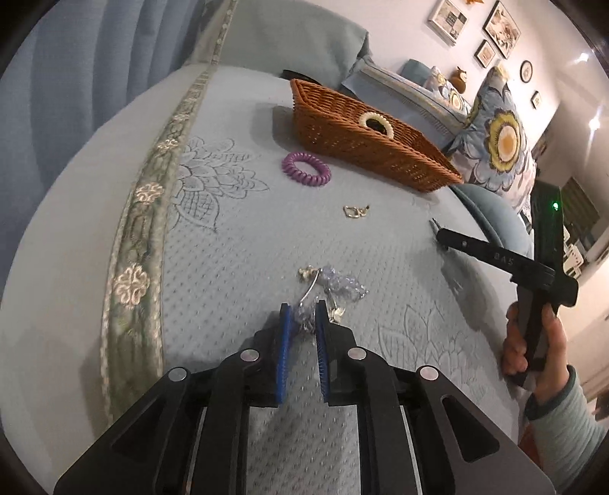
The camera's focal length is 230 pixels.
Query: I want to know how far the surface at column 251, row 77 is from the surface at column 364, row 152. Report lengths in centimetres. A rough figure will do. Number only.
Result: 59
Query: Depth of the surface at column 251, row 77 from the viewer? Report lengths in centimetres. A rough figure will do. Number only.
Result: 59
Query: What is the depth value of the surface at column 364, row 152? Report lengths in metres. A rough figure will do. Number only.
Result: 0.27
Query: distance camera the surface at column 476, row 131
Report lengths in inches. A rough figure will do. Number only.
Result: 16
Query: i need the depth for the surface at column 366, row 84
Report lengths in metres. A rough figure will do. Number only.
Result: 0.83
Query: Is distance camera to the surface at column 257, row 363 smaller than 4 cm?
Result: No
